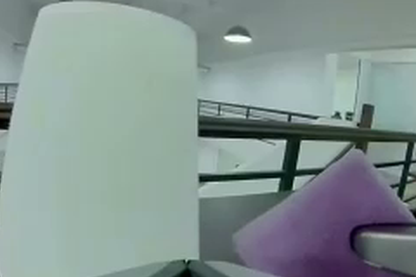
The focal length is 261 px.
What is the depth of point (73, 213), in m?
0.126
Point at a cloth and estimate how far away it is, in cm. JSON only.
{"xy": [325, 225], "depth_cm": 17.5}
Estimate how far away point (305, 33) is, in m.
4.506
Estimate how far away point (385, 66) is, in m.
4.778
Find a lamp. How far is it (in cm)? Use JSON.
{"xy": [103, 144], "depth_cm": 13.1}
